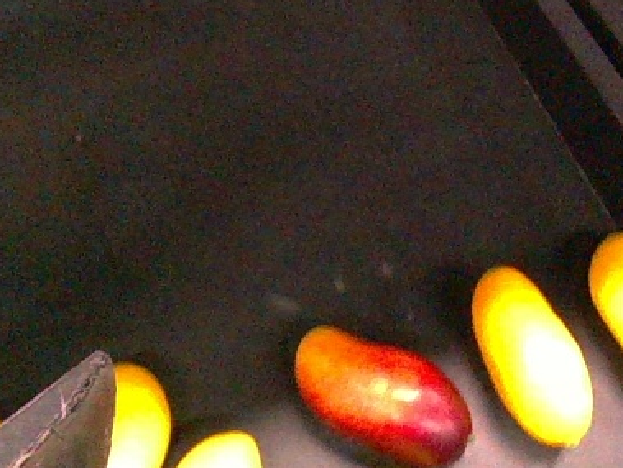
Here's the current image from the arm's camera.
**camera to the surface at (451,168) distance pls**
55.1 cm.

**At what distance from the camera does the surface at (51,293) appear?**
48.4 cm.

**Distance of the surface at (232,68) from the lens?**
60.4 cm.

**Compare the depth of the surface at (525,376) and the surface at (566,161); which is closer to the camera?**
The surface at (525,376).

**The surface at (286,240) — depth?**
51.0 cm.

